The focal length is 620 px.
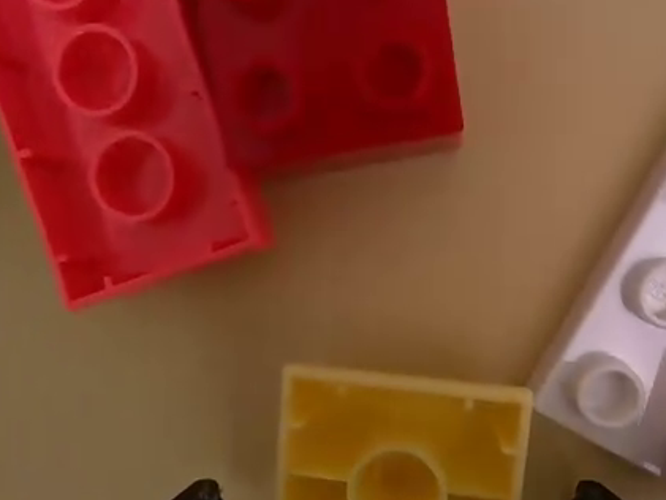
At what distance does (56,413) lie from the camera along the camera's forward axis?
113 millimetres

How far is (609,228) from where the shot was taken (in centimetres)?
9.4

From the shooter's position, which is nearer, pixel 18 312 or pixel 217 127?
pixel 217 127

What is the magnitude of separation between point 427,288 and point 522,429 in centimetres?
3.1

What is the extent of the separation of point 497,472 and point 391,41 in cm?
5.6

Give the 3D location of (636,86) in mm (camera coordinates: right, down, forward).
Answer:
(47, -25, 92)

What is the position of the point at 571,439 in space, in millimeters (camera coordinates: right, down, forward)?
(39, 31, 96)

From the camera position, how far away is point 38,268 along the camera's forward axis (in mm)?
113

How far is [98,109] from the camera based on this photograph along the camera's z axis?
9.8 centimetres

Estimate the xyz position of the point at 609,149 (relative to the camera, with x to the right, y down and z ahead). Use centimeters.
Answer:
(4.3, -1.6, 9.3)

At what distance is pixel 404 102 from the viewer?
77 millimetres

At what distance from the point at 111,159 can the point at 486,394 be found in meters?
0.065

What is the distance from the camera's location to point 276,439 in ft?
0.347

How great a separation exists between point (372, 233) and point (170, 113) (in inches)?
1.42

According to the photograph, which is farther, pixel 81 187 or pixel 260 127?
pixel 81 187

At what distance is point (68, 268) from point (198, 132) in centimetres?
2.8

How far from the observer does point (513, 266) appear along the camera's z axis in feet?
0.318

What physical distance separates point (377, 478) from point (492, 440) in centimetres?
1.6

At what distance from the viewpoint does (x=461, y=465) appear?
7.8 cm

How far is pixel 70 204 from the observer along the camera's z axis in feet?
0.332
